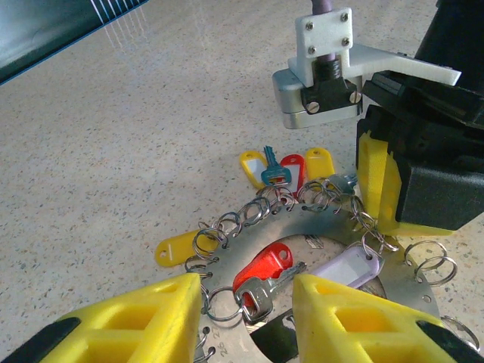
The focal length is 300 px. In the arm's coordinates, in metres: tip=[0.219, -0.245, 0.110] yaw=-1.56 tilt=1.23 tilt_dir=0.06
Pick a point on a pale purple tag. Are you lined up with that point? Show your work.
Pale purple tag: pixel (344, 266)
Spot straight below the gripper: (270, 359)
Gap right in the image ~ 0.051 m
Gap up in the image ~ 0.050 m
Image right, in the arm's axes = (cos(yaw), sin(yaw)) = (cos(-1.56), sin(-1.56)) = (0.011, -1.000)
Image up, in the arm's axes = (-sin(yaw), cos(yaw)) = (1.000, 0.011)
Move = gap right * image right + gap up * image up = 0.051 * (0.011, -1.000) + 0.050 * (1.000, 0.011) = (0.051, -0.050) m
Target = tip + move = (0.219, -0.245) + (0.051, -0.050) = (0.270, -0.295) m
Length of the move = sqrt(0.051**2 + (-0.050)**2) = 0.071 m
Lined up (within 0.02 m)? 0.071 >= 0.02, so no
